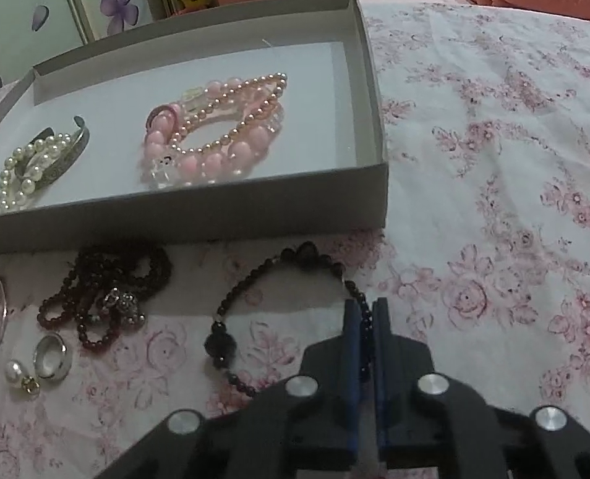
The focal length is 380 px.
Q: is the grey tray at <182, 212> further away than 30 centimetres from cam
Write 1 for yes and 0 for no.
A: 0
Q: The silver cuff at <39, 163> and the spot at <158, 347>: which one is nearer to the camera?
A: spot at <158, 347>
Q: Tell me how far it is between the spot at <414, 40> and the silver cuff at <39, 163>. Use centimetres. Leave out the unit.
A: 28.1
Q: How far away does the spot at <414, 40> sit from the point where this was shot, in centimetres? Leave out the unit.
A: 25.0
